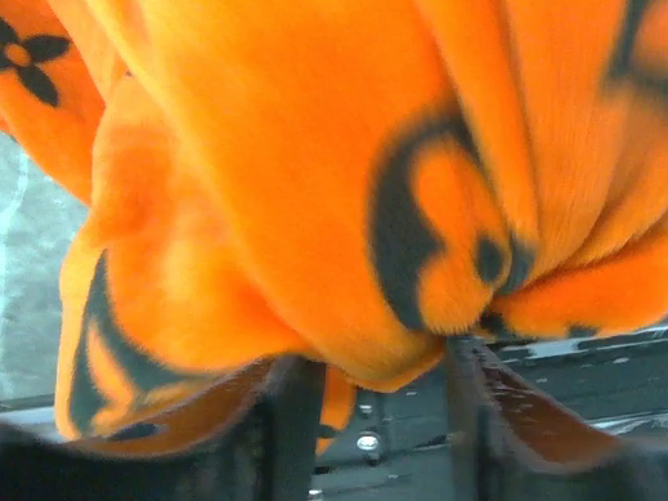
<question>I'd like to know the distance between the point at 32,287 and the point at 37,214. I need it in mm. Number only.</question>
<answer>48</answer>
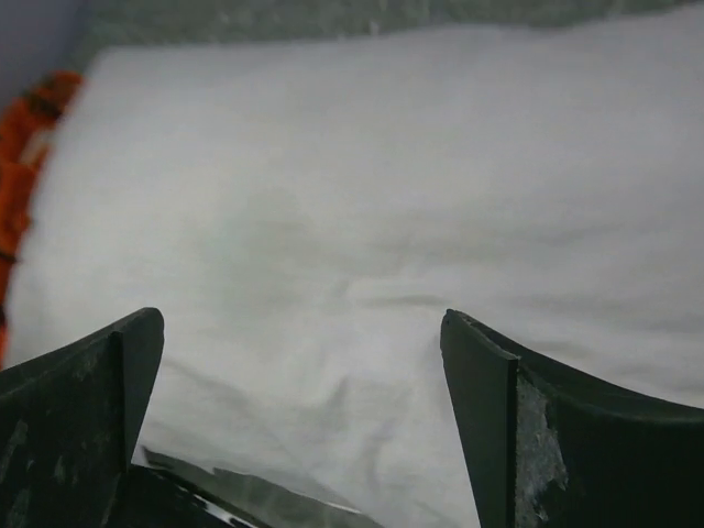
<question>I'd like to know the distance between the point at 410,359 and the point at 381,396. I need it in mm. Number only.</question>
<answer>24</answer>
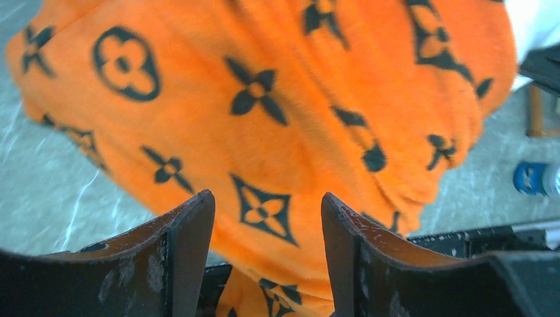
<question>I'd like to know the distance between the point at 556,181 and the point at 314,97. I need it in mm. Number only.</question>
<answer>554</answer>
